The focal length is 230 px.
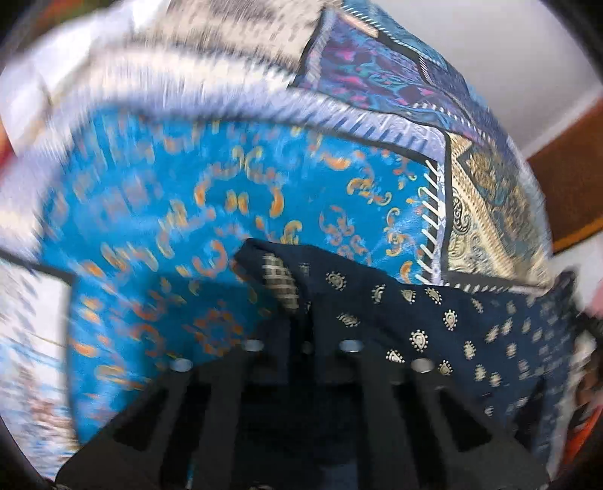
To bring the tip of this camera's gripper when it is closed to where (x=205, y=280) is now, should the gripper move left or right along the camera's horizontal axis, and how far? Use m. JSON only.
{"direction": "left", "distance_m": 0.050}

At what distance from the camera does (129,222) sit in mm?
104

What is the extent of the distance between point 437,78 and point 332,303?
1.440 feet

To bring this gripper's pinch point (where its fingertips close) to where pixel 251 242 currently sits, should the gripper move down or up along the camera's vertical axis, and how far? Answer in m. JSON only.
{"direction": "up", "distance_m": 0.035}

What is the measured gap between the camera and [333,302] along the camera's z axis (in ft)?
0.35

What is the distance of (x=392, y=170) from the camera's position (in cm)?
13.8

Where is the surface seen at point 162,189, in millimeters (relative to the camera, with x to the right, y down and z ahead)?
(-82, -31, 115)

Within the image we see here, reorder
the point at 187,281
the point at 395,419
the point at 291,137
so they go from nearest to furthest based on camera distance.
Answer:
the point at 395,419 → the point at 187,281 → the point at 291,137

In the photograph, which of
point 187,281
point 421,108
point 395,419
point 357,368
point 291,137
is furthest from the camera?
point 421,108

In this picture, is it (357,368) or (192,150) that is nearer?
(357,368)

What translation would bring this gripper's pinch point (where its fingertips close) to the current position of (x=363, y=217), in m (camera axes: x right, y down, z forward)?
(0.036, -0.049, 0.003)

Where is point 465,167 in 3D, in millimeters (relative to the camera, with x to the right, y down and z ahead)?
(131, -60, 145)

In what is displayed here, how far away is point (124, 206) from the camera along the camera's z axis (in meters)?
0.10

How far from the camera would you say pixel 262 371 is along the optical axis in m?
0.07

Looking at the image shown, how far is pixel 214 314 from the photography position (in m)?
0.11

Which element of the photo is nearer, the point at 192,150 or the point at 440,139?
the point at 192,150

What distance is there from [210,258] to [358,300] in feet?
0.26

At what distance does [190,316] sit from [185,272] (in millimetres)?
23

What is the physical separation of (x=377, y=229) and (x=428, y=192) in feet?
0.17

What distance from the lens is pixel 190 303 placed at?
10.8cm

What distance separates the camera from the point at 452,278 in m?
0.13

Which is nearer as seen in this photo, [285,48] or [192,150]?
[192,150]

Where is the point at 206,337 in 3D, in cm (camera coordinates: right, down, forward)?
(-4.9, 4.9, 10.4)

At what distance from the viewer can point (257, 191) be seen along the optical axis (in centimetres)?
12.7

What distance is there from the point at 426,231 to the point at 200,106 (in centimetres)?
17.6

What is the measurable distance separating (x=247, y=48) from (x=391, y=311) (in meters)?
0.27

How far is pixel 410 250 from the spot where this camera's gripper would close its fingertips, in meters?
0.07
